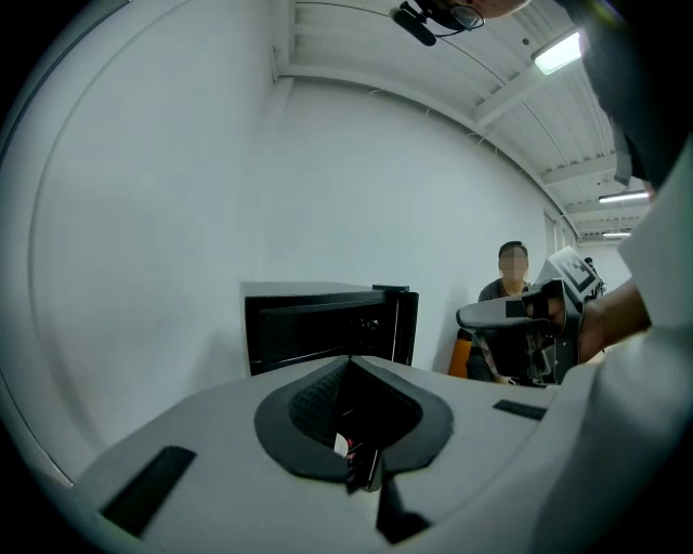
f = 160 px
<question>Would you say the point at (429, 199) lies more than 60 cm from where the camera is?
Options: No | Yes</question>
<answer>Yes</answer>
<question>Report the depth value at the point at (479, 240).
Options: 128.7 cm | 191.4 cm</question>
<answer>128.7 cm</answer>
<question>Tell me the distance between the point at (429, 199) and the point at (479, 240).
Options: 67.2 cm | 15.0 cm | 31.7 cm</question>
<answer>67.2 cm</answer>
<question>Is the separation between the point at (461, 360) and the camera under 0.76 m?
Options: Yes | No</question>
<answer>No</answer>
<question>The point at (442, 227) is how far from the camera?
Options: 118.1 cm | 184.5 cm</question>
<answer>118.1 cm</answer>
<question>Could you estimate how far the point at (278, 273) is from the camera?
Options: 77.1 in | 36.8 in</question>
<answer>36.8 in</answer>
